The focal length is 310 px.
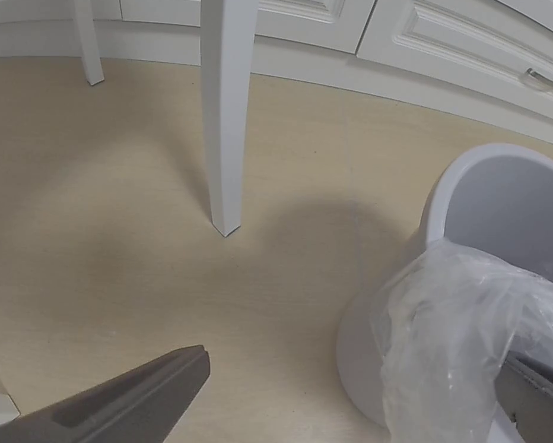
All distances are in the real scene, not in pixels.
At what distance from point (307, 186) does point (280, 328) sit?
19.7 cm

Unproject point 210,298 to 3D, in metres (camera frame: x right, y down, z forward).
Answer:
(-0.074, 0.085, 0.342)

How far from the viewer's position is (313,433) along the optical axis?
0.926 ft

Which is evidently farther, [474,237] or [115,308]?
[115,308]

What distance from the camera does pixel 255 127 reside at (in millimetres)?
477

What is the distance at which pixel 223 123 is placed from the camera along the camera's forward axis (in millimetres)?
223

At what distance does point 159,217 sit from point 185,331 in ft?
0.465

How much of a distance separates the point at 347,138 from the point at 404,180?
0.389 ft

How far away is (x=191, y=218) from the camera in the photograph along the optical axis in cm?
38.6

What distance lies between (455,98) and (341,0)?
32.3 cm

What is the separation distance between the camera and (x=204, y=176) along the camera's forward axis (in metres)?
0.419

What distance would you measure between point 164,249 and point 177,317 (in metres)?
0.082

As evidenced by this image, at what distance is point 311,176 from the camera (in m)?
0.442

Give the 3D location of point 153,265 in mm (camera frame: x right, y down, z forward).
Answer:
(-142, 50, 352)

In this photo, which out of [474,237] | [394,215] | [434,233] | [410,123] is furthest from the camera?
[410,123]

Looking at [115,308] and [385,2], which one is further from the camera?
[385,2]

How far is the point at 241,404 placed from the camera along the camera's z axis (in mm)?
292

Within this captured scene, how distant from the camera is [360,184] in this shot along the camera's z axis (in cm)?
44.6

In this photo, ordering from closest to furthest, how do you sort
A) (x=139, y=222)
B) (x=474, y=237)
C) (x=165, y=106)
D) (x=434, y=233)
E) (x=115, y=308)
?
(x=434, y=233), (x=474, y=237), (x=115, y=308), (x=139, y=222), (x=165, y=106)

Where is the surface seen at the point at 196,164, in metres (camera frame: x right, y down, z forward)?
(-0.113, -0.078, 0.426)

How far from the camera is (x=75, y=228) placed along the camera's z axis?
1.178ft

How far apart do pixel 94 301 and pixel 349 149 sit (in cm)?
41.1

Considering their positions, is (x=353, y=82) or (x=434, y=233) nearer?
(x=434, y=233)
